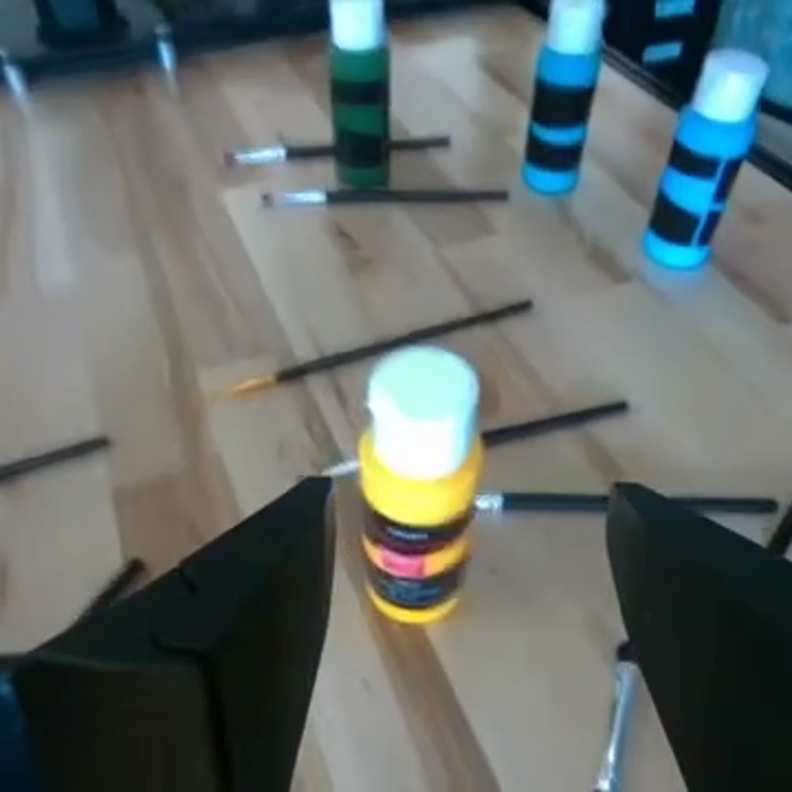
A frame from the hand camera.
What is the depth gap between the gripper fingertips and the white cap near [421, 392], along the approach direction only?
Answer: 6.7 cm.
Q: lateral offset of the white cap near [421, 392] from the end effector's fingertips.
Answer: 0.9 cm left.
